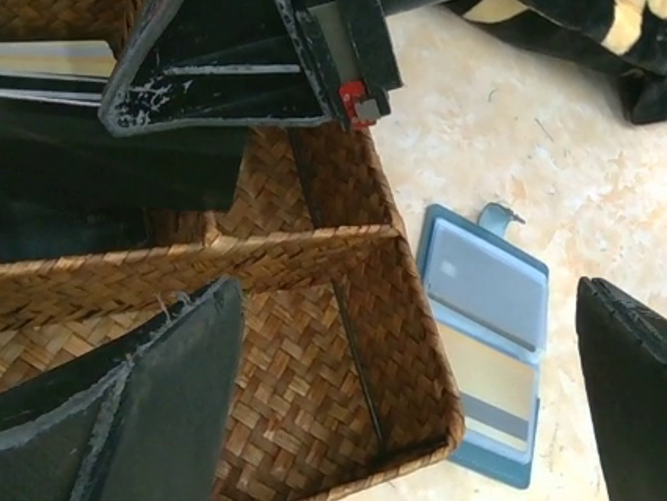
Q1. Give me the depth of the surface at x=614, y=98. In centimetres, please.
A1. approximately 61.1 cm

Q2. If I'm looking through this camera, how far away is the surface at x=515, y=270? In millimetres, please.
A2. approximately 453 mm

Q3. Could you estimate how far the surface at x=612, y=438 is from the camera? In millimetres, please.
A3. approximately 119 mm

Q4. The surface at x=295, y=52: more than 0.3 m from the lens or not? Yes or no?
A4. no

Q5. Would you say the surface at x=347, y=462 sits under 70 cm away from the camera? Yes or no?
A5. yes

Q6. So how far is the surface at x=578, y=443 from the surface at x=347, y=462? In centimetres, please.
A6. approximately 16.9 cm

